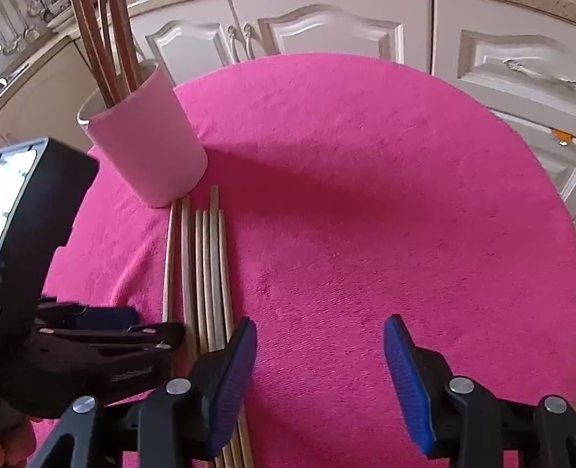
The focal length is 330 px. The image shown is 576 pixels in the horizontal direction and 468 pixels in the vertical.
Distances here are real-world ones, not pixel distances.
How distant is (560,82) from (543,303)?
456 millimetres

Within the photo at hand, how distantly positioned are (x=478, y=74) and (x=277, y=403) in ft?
1.888

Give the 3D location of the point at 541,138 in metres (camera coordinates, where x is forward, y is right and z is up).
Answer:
(0.467, 0.471, 0.187)

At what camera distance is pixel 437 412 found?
0.067 meters

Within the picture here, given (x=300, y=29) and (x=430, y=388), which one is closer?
(x=430, y=388)

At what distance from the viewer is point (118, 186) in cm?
32.4

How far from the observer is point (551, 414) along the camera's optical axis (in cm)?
5.2

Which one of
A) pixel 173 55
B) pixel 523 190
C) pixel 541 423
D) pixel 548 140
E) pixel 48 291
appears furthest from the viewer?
pixel 173 55

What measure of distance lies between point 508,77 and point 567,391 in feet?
1.680

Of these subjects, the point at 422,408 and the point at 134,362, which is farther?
the point at 134,362

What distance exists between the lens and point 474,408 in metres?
0.062

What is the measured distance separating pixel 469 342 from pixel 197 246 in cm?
20.1

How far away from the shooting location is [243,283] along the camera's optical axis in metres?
0.223

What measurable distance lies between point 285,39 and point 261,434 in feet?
2.220

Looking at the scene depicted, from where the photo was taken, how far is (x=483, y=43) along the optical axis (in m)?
0.399

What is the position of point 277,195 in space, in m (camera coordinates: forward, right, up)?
(0.259, -0.009, 0.031)

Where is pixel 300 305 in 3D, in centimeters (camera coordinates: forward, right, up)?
(20.4, 0.7, -4.5)

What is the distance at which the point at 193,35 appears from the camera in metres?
0.688

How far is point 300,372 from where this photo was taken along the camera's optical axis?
0.594ft

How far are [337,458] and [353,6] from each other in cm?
61.3

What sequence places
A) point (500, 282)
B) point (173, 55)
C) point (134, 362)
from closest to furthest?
point (134, 362), point (500, 282), point (173, 55)

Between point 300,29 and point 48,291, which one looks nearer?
point 48,291

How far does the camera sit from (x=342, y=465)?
0.145 m
